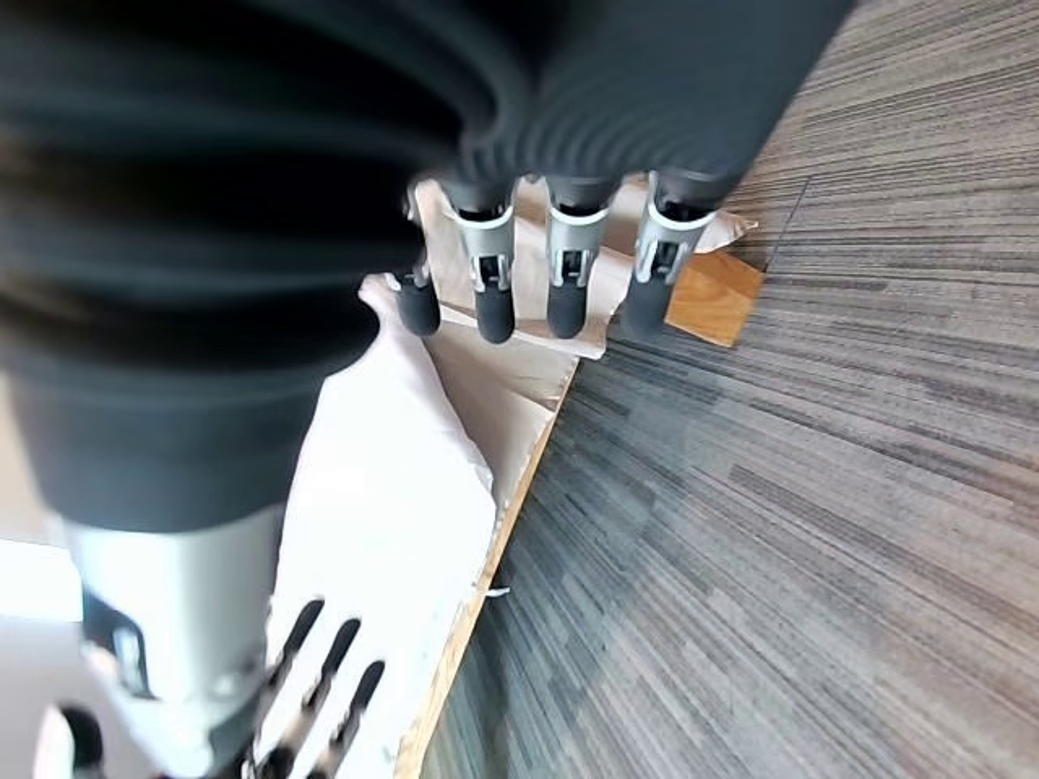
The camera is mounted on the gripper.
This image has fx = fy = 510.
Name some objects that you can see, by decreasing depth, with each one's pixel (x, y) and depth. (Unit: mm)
1. beige cloth: [505, 396]; 649 mm
2. white cloth: [390, 516]; 634 mm

